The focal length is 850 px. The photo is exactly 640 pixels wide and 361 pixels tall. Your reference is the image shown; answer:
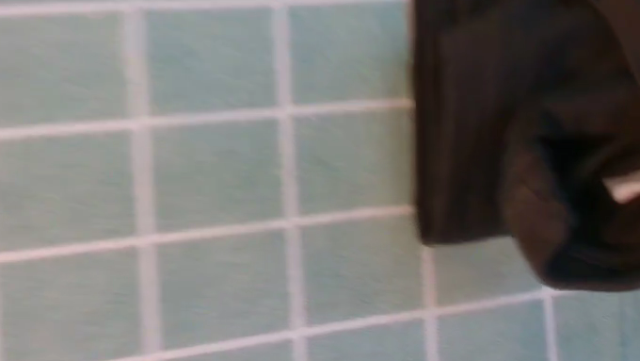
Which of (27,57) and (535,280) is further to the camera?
(535,280)

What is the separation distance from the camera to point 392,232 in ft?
1.00

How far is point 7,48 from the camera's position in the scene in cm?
28.5

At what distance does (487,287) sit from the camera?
0.31 metres

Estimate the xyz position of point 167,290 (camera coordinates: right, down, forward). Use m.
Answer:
(-0.050, 0.037, 0.292)

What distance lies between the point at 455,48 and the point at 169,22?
3.86 inches

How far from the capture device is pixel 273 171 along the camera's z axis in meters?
0.30

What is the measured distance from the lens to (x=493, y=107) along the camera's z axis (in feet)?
0.98

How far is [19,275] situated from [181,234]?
50mm

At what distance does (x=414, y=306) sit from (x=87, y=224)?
0.378 feet

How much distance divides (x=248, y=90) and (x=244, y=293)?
0.07m

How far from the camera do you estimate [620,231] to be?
300 millimetres

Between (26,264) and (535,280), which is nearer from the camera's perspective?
(26,264)

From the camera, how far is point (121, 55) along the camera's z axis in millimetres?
291

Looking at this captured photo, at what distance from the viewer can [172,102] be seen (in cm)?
29.3

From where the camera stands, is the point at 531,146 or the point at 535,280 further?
the point at 535,280

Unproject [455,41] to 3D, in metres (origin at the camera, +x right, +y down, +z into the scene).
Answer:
(0.048, -0.049, 0.299)

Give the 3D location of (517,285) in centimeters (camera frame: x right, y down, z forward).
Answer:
(7.4, 4.0, 31.5)

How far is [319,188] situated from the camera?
0.30 m

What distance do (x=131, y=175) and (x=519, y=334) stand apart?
0.15m

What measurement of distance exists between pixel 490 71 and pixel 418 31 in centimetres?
3.0
